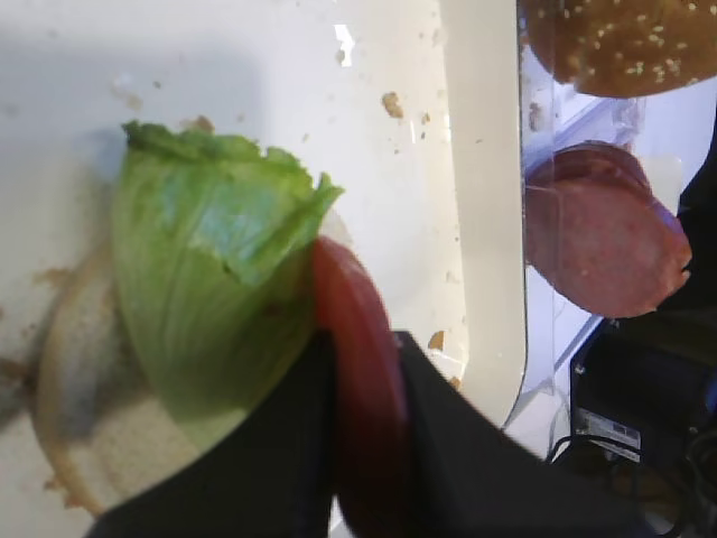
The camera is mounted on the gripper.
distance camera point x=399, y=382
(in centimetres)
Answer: 9.2 centimetres
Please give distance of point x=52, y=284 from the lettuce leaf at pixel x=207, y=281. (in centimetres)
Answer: 3.2 centimetres
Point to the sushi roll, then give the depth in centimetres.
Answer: This photo doesn't show any sushi roll.
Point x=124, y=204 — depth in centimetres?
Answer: 10.1 centimetres
